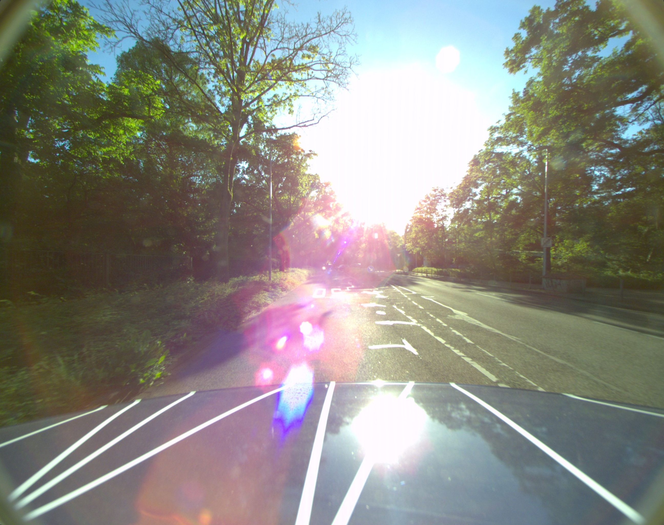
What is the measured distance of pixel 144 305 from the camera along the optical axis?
16.5 ft

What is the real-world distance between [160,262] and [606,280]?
2500cm

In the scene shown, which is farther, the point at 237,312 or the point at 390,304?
the point at 390,304

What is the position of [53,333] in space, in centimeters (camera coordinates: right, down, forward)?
(-392, 96, 326)

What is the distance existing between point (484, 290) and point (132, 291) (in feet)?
63.5

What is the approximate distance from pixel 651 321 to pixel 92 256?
732 inches

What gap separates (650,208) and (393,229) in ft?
203

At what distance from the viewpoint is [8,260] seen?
5.81 m

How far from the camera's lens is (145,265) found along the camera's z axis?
10344 millimetres

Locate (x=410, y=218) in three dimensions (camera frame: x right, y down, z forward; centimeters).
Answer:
(1201, -725, 3639)

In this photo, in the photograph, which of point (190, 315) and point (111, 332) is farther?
point (190, 315)

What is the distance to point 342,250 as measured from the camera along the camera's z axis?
7873cm

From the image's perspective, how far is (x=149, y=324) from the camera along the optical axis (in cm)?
476

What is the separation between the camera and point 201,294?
7.09 metres

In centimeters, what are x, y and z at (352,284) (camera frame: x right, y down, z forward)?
(154, 155, 1836)

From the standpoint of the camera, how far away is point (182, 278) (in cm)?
1242

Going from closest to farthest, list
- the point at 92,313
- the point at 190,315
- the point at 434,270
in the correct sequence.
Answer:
the point at 92,313
the point at 190,315
the point at 434,270

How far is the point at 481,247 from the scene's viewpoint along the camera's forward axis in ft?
73.1

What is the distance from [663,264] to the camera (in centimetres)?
1334

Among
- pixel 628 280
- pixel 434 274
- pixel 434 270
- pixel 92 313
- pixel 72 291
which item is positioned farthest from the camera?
pixel 434 270

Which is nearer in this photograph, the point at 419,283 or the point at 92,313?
the point at 92,313

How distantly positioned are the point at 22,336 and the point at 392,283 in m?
19.1

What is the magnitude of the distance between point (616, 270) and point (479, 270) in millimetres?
9093
